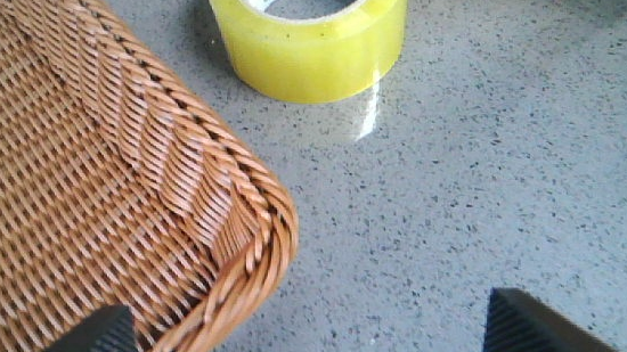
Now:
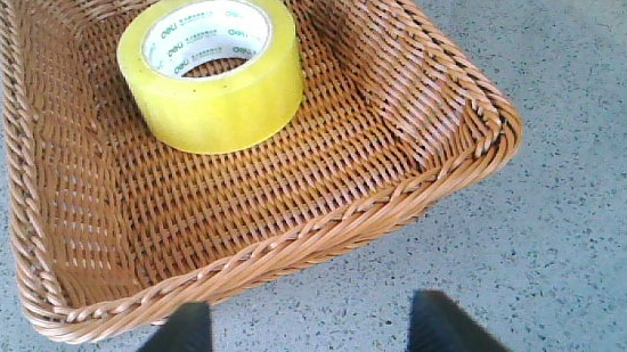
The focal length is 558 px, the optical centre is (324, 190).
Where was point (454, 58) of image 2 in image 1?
[206, 127]
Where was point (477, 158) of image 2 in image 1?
[250, 273]
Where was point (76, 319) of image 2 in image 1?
out of view
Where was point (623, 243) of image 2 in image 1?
[447, 289]
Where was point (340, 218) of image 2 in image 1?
out of view
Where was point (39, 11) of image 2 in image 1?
out of view
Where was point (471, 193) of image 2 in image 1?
hidden
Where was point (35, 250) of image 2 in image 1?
out of view
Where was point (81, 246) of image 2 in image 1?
out of view
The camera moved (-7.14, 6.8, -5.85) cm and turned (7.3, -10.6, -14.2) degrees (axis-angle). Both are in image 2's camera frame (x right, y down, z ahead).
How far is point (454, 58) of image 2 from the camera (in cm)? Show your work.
Same point in image 1: (206, 127)
Lens distortion: small
Without the rotation = (206, 127) rotated by (-7.3, 10.6, 14.2) degrees = (320, 185)
Disparity in x = 320 - 454 = -134 px
Pixels from centre = 320 - 324 = -4 px
Depth = (focal length · move right - pixels from centre · move ahead) / disparity = (558 · (-7.14) - (-4) · (-5.85)) / (-134) = (-3984.12 - 23.4) / (-134) = -4007.52 / (-134) = 29.9 cm
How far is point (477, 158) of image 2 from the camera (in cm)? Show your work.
Same point in image 1: (250, 273)
Lens distortion: small
Without the rotation = (250, 273) rotated by (-7.3, 10.6, 14.2) degrees = (325, 337)
Disparity in y = 337 - 158 = 179 px
Pixels from centre = 337 - 190 = 147 px
Depth = (focal length · move down - pixels from centre · move ahead) / disparity = (558 · 6.8 - 147 · (-5.85)) / 179 = (3794.4 - (-859.95)) / 179 = 4654.35 / 179 = 26.0 cm
